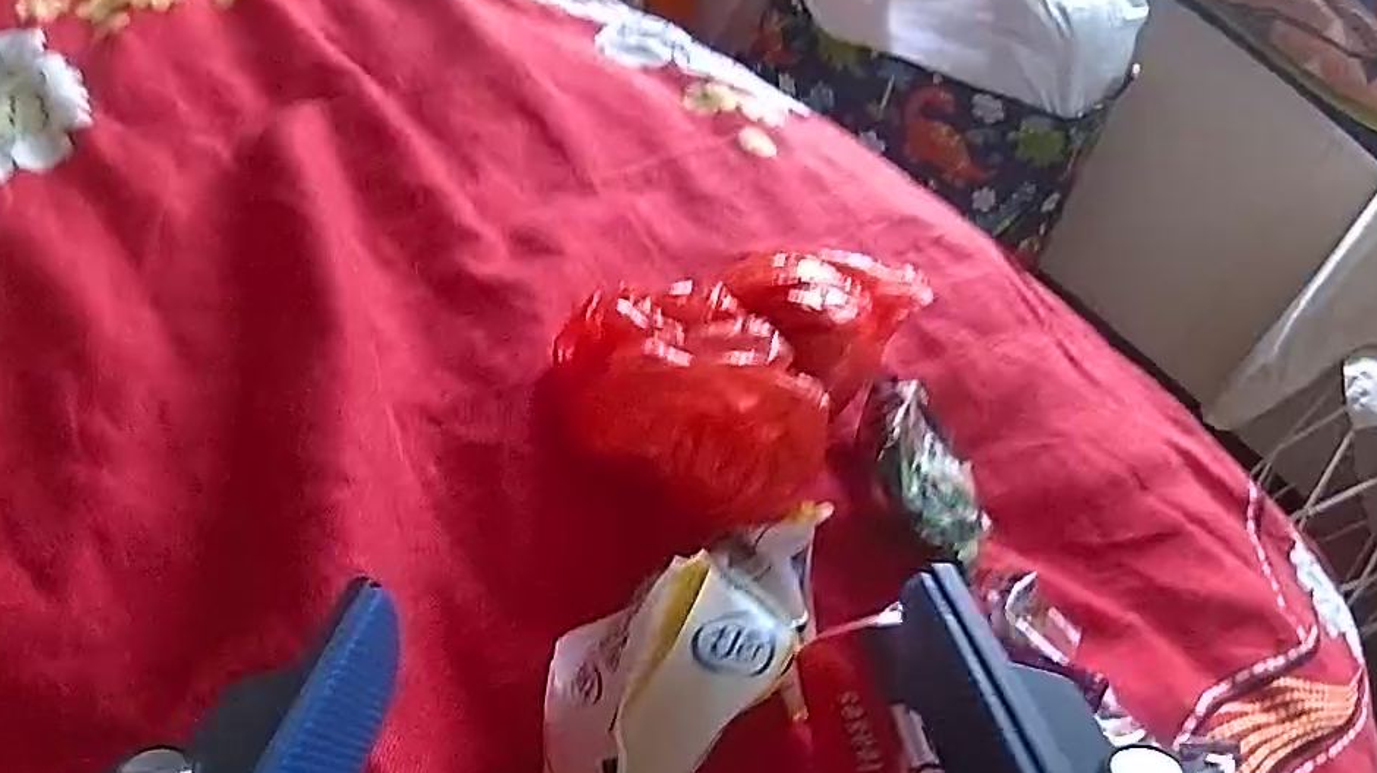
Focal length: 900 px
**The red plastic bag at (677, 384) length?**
Around 0.066 meters

